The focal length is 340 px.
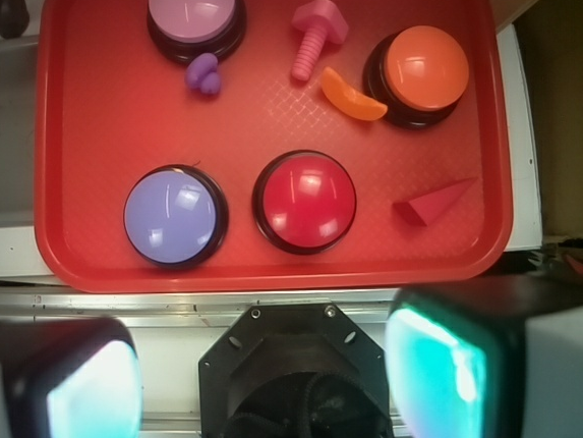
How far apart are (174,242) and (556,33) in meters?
0.395

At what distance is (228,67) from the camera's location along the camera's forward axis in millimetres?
293

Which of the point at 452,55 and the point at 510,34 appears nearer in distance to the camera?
the point at 452,55

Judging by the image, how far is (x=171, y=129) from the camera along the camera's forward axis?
28.8 centimetres

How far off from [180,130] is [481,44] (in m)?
0.285

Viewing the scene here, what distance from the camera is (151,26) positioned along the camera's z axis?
0.271 metres

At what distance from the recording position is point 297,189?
0.266m

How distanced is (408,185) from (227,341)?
8.10 inches

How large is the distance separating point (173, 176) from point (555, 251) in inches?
13.83

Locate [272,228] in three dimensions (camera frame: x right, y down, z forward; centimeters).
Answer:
(-1.5, 0.8, 26.8)

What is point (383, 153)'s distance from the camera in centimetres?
30.3

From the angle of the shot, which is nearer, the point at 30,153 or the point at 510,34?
the point at 30,153

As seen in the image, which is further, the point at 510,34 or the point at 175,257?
the point at 510,34

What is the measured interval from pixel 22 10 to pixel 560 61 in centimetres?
50.5

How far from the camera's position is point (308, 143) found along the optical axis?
0.298 meters

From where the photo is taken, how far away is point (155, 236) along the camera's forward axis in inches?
10.00

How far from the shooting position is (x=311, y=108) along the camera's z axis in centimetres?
29.9

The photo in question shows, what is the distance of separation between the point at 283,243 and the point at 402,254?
0.357 feet

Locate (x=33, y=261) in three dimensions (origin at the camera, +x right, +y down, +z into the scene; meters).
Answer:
(-0.230, 0.038, 0.274)

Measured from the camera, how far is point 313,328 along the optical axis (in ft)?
0.895

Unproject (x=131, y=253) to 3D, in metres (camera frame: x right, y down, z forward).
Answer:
(-0.139, 0.030, 0.281)
